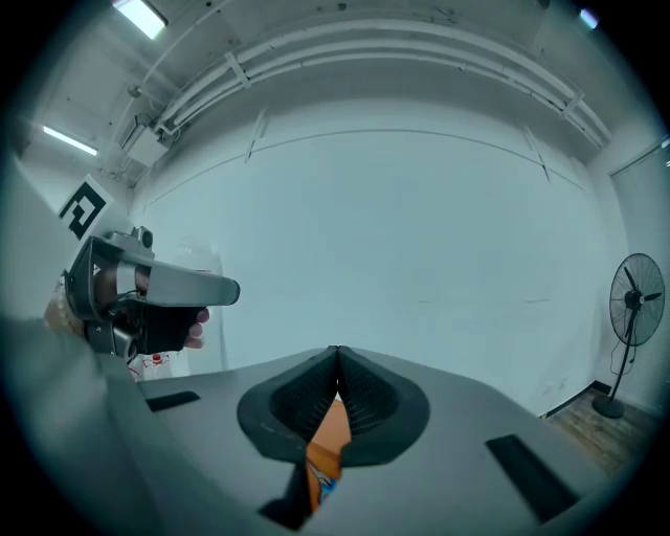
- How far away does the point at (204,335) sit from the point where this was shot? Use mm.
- 759mm
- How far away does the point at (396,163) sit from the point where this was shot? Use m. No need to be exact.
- 0.80m
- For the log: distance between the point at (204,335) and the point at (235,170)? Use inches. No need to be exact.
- 48in
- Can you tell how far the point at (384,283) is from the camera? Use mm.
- 752mm
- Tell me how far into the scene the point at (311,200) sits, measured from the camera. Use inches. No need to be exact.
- 34in
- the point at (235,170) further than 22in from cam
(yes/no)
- yes
